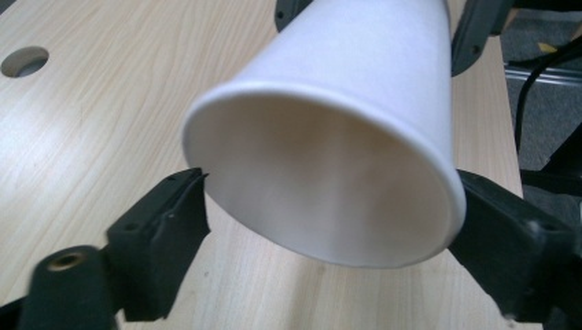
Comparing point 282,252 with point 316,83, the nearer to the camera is point 316,83.
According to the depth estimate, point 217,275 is 21.7cm from the camera.
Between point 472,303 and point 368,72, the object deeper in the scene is point 472,303.
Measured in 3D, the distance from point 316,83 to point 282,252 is 18.3cm.
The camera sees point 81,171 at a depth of 26.2cm.
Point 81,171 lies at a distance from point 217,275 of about 15.9cm.
